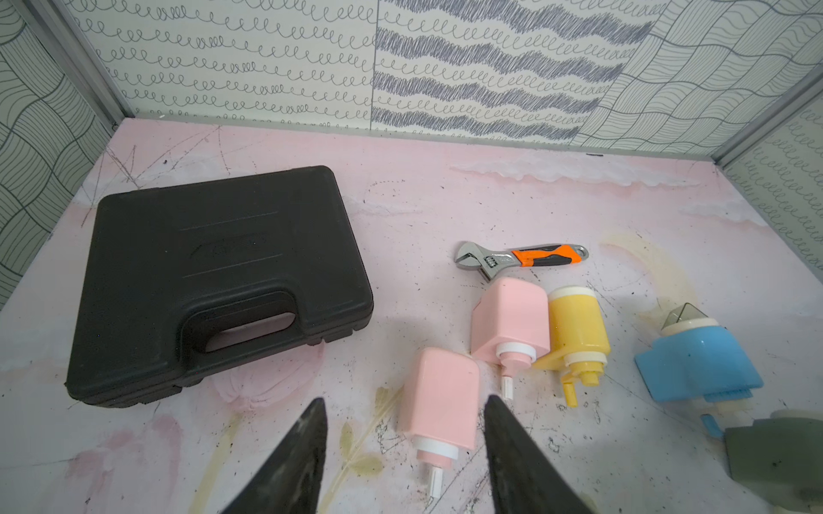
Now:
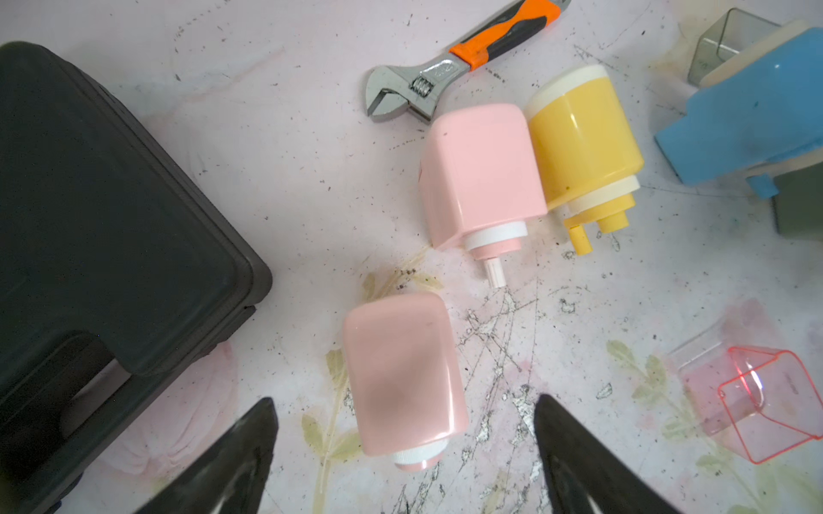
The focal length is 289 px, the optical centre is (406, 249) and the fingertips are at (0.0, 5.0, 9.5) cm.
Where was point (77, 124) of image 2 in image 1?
[335, 205]
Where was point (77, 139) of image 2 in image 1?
[332, 211]
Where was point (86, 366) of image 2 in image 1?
[260, 312]
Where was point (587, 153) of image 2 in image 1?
[577, 329]
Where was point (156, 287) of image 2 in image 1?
[335, 287]
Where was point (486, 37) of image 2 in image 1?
[534, 254]
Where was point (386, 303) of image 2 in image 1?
[449, 351]
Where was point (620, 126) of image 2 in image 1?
[598, 324]
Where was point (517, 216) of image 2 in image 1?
[532, 342]
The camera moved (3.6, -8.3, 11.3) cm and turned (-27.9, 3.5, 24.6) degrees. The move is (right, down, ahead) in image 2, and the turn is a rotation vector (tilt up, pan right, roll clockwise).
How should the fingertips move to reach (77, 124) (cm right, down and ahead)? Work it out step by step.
Same point in image 1: (335, 205)
Lens distortion: small
Corrected for the turn = (335, 205) rotated by (27.9, -3.5, -24.6) degrees = (252, 88)
Parallax in x = 252 - 77 = 175 px
Pixels from centre = 252 - 406 = -154 px
Depth = (focal length * move right - pixels from centre * move ahead) / parallax = (289 * 3.6 - (-154) * 11.3) / 175 = (1040.4 - (-1740.2)) / 175 = 2780.6 / 175 = 15.9 cm
Right of the camera: about -18.2 cm
Down from the camera: about -6.5 cm
Offset = (right, down, depth) - fingertips = (-18.2, -6.5, 15.9) - (0.0, 5.0, 9.5) = (-18.2, -11.5, 6.4) cm
Is that point where the fingertips would close? no
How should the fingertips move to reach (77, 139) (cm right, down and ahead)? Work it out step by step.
Same point in image 1: (332, 211)
Lens distortion: small
Corrected for the turn = (332, 211) rotated by (27.9, -3.5, -24.6) degrees = (253, 97)
Parallax in x = 253 - 77 = 176 px
Pixels from centre = 253 - 406 = -153 px
Depth = (focal length * move right - pixels from centre * move ahead) / parallax = (289 * 3.6 - (-153) * 11.3) / 176 = (1040.4 - (-1728.9)) / 176 = 2769.3 / 176 = 15.7 cm
Right of the camera: about -18.0 cm
Down from the camera: about -5.6 cm
Offset = (right, down, depth) - fingertips = (-18.0, -5.6, 15.7) - (0.0, 5.0, 9.5) = (-18.0, -10.6, 6.2) cm
Is that point where the fingertips would close? no
